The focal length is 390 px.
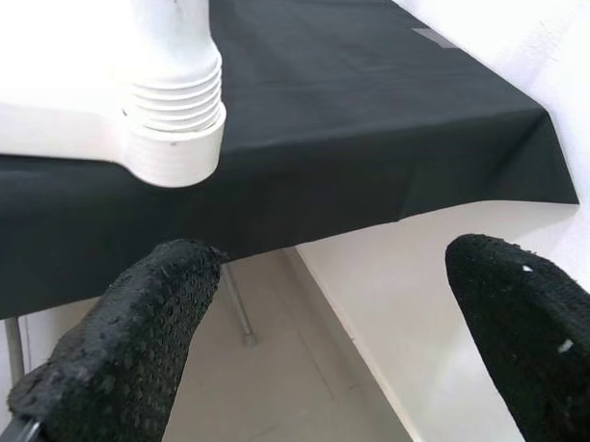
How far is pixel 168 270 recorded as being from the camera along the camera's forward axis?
75mm

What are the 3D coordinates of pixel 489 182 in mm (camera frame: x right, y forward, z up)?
(212, 425, 42)

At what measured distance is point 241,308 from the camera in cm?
88.2

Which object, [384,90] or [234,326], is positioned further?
[234,326]

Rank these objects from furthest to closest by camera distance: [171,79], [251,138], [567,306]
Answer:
[251,138] > [171,79] > [567,306]

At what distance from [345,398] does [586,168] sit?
2.098ft

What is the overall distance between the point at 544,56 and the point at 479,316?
0.425m

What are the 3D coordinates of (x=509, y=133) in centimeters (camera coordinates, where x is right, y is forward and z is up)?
(21.5, 38.9, 8.8)

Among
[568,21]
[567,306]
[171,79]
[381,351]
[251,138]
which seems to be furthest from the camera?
[381,351]

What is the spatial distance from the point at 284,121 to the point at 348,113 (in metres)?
0.063

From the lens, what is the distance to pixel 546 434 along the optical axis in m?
0.065

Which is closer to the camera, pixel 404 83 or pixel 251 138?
pixel 251 138

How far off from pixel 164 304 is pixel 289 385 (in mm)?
816

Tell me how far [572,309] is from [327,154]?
245 mm

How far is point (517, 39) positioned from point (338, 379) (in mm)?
698

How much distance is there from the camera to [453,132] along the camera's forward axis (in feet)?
1.166

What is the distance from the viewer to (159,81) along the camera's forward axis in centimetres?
18.2

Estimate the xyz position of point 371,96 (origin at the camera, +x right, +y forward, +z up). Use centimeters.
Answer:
(7.0, 36.0, 11.4)

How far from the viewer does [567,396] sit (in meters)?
0.060

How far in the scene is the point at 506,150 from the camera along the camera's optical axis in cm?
40.3

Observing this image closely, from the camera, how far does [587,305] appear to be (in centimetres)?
6.4

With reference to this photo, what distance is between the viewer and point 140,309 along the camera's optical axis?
6.4 cm

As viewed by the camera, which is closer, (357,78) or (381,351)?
(357,78)
